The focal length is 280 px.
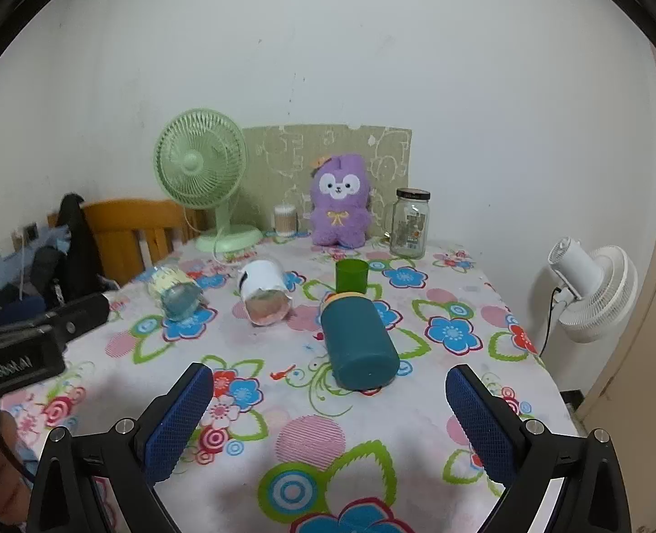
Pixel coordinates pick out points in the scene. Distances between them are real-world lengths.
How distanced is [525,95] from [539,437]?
829mm

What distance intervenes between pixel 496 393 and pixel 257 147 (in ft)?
2.410

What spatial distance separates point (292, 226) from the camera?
0.719 m

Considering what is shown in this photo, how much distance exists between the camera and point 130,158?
0.720 m

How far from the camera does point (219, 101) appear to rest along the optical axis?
636 mm

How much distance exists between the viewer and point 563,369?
78.1 centimetres

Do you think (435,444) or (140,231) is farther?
(140,231)

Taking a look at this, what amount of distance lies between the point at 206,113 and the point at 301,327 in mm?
461

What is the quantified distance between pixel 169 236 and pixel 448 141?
2.827 feet

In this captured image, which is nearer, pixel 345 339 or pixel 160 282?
pixel 345 339

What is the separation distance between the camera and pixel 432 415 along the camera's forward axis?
0.226 metres

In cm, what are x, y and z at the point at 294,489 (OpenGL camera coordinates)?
(-2.6, -16.7, -16.1)

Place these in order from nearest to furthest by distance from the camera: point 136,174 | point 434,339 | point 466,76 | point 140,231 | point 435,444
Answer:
point 435,444 → point 434,339 → point 466,76 → point 136,174 → point 140,231

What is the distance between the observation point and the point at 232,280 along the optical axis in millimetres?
485

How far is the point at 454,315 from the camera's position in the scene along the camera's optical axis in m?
0.386

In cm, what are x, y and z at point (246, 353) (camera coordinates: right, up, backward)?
(-9.7, -10.2, -31.1)

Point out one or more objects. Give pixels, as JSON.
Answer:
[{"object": "white fan", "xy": [592, 289]}]

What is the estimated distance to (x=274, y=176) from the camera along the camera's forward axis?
2.326ft
